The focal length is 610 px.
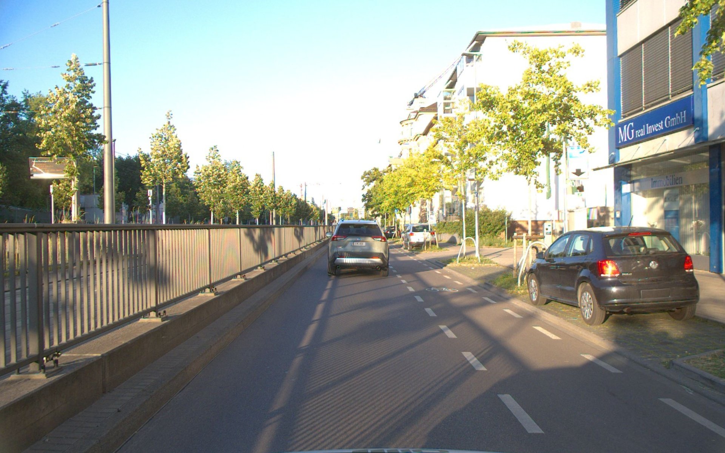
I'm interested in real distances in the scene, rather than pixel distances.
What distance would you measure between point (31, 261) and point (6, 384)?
2.55ft

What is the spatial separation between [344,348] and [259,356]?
3.67ft

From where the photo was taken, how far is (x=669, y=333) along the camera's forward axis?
27.7 feet

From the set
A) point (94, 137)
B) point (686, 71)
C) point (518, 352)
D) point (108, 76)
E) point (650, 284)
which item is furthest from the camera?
point (108, 76)

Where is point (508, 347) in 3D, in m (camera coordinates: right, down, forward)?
(1.79, 1.52, 7.78)

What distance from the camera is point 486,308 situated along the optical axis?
11434 millimetres

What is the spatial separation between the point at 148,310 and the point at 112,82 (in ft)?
65.1

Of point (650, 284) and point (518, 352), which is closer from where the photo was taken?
point (518, 352)

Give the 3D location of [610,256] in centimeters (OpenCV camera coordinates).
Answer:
(354, 48, 891)

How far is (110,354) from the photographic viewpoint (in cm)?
492

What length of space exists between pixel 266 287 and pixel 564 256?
6.38 metres

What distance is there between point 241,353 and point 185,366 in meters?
1.26

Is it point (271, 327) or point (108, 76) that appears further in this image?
point (108, 76)

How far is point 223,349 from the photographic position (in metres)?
7.33

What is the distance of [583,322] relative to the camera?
9680 mm

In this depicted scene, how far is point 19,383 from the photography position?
12.9ft

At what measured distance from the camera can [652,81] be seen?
1788cm

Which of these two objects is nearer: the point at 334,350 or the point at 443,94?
the point at 334,350

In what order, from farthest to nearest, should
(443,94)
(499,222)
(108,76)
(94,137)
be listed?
(443,94), (499,222), (108,76), (94,137)

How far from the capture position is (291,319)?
32.4ft

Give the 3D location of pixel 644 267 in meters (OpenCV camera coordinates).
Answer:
(4.08, 0.62, 9.03)

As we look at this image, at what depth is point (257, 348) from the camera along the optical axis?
753 cm

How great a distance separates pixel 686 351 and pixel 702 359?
1.20 feet
